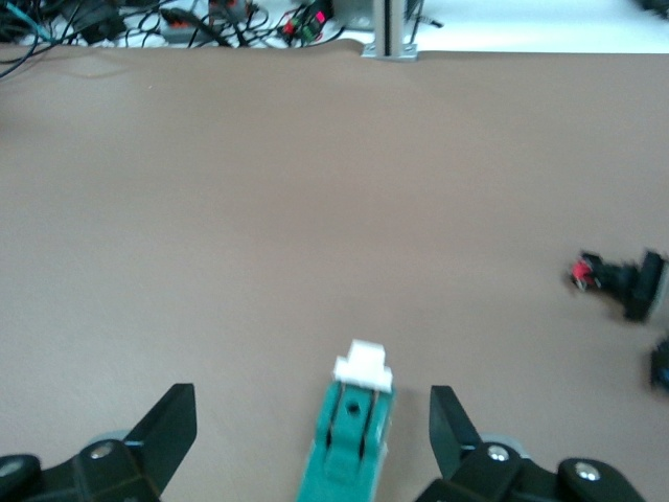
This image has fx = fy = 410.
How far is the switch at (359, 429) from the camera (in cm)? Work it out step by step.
True size ≈ 4.3 cm
Edges: (318, 418), (385, 436)
Size in the image = √((385 − 318)² + (436 − 418)²) = 69 px
Distance from the camera = focal length × true size ÷ size in the image = 410 × 4.3 ÷ 69 = 25.6 cm
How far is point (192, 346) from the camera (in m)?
0.346
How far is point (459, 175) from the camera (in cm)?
44.1
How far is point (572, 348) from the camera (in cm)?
31.4
